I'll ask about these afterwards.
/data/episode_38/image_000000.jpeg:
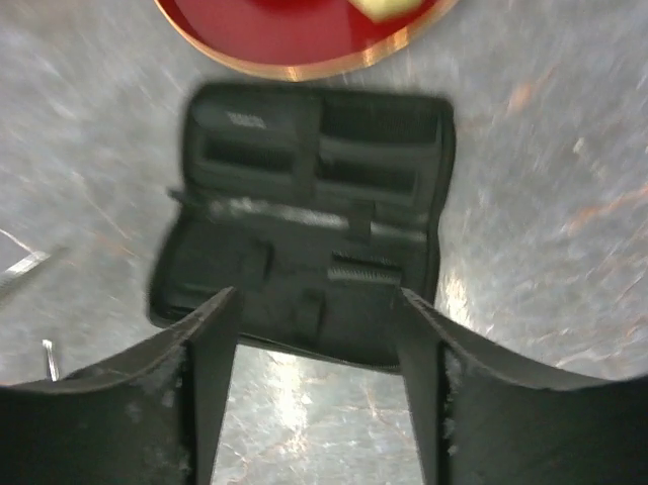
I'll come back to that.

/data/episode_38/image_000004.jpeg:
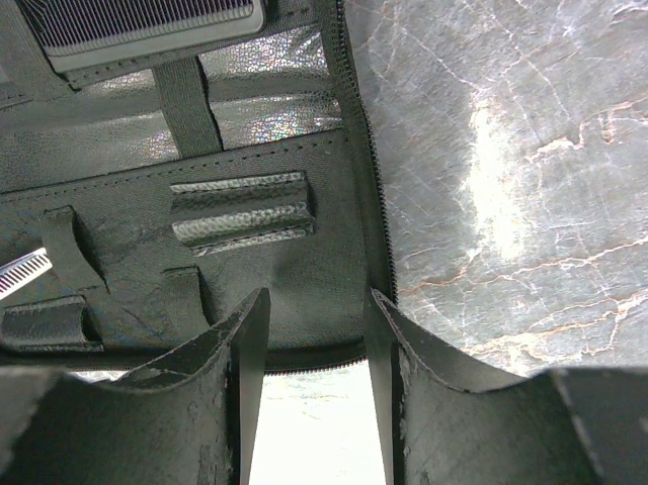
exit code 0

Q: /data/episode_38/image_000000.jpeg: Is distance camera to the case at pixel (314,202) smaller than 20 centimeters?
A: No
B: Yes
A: A: No
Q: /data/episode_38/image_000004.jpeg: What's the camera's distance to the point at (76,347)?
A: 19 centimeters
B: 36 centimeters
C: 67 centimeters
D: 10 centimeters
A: A: 19 centimeters
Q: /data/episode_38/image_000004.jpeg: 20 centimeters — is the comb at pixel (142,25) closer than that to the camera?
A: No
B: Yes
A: B: Yes
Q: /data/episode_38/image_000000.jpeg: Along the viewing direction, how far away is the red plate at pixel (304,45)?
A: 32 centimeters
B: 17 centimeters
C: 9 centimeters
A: A: 32 centimeters
